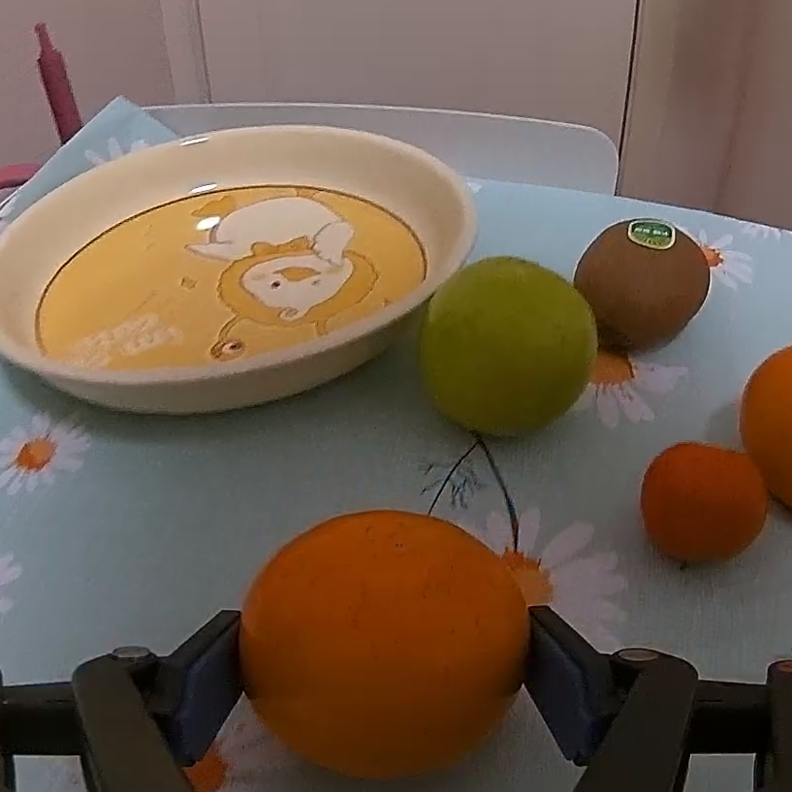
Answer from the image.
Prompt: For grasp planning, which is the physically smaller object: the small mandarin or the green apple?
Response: the small mandarin

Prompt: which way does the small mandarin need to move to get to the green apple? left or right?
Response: left

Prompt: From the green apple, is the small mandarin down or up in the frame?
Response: down

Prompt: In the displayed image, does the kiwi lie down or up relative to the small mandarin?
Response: up

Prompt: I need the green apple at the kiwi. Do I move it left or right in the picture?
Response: right

